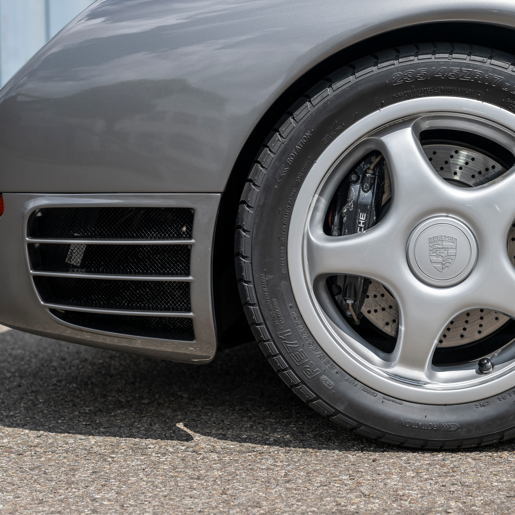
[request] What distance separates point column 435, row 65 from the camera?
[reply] It's 157.1 centimeters away.
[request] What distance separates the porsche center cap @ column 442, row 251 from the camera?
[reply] It's 156.8 centimeters away.
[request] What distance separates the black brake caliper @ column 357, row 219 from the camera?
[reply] It's 162.8 centimeters away.
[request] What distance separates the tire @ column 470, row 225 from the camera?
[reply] It's 157.4 centimeters away.
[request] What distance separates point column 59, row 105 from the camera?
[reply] It's 158.2 centimeters away.
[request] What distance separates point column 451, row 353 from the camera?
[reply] It's 168.1 centimeters away.
